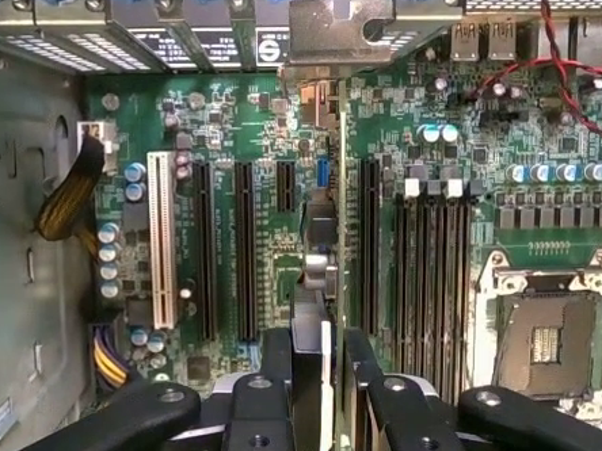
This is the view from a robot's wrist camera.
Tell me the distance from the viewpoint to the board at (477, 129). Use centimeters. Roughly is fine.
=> 27 centimeters
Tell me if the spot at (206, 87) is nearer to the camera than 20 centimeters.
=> no
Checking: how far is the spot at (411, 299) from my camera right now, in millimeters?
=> 278 millimeters
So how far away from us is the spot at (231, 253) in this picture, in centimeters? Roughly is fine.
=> 27 centimeters
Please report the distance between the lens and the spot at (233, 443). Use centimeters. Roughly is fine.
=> 9 centimeters
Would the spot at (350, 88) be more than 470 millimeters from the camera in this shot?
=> no
